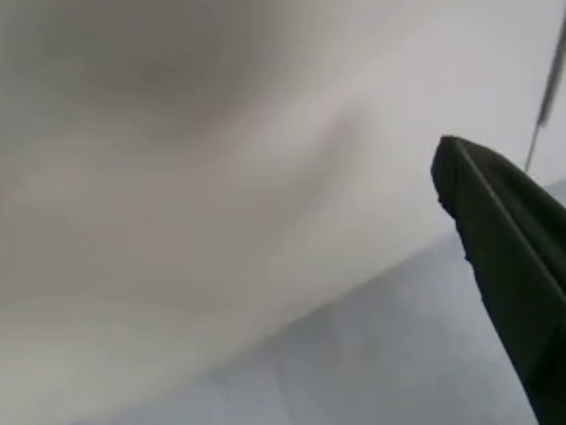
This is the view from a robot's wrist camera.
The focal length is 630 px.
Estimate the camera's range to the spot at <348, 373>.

0.648 meters

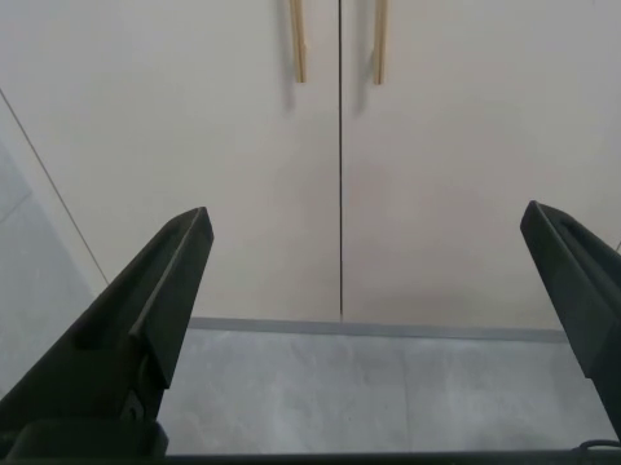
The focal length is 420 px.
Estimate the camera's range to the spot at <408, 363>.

0.744 meters

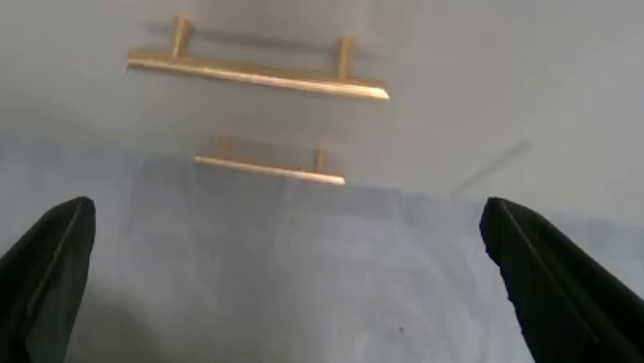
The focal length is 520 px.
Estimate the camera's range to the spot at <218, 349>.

0.634 meters

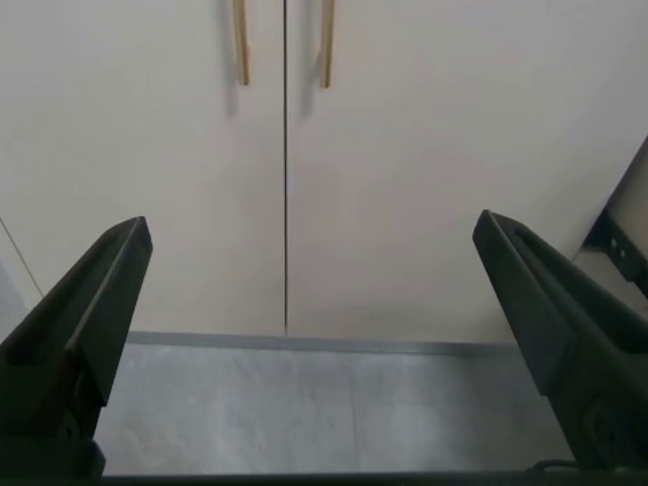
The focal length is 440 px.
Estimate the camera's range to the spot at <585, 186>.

0.534 meters

